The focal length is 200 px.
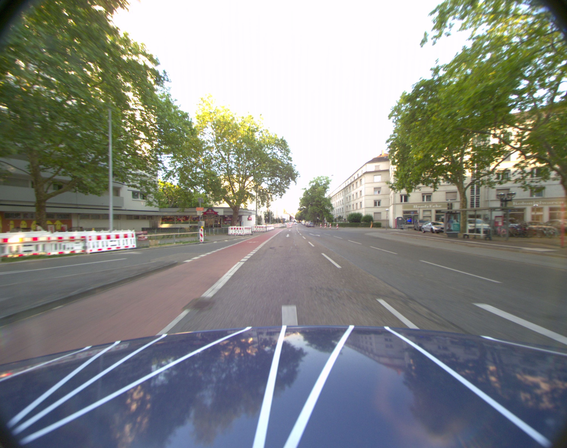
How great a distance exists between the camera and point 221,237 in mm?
23207

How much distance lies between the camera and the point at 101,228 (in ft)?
85.5

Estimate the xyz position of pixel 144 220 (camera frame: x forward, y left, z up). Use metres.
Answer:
(31.52, 22.13, 0.86)

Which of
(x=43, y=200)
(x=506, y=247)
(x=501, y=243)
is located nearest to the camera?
(x=506, y=247)

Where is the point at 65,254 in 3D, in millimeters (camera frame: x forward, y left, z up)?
(9860, 10846, -1375)

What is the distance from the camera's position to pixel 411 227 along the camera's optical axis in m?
37.7

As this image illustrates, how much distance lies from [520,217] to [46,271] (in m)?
58.0

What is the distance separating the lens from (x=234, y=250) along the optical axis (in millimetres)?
12193

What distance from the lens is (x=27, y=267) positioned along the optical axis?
8.13 meters

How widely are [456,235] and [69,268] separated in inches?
1008

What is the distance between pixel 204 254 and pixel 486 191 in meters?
44.6

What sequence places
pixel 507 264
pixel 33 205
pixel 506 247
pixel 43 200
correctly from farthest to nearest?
pixel 33 205 > pixel 43 200 > pixel 506 247 > pixel 507 264

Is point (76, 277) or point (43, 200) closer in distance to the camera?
point (76, 277)

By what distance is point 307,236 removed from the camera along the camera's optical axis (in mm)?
21528

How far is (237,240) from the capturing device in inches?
777

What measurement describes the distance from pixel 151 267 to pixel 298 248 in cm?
761

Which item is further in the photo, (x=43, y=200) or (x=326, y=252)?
(x=43, y=200)

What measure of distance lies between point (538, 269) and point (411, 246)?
6.77m

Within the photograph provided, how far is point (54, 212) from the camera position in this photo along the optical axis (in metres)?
21.3

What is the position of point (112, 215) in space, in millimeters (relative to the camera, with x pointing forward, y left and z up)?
(27881, 24093, 1529)

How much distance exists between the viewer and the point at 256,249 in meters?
12.2

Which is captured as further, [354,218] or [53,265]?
[354,218]

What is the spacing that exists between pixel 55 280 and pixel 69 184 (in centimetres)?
2247
